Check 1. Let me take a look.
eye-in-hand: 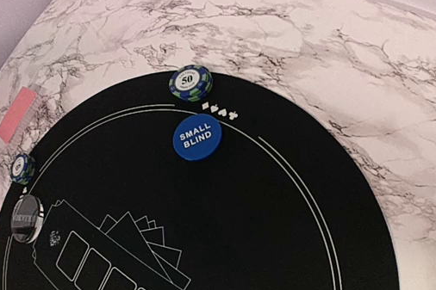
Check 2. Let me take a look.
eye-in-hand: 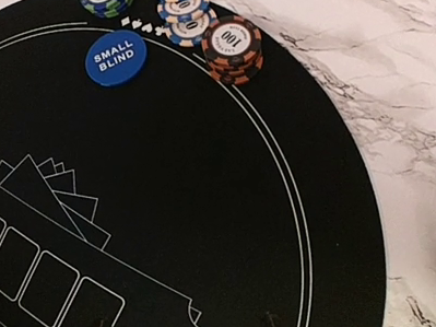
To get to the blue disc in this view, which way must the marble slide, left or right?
left
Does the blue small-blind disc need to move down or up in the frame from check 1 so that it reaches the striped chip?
up
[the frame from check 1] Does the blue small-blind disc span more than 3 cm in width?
yes
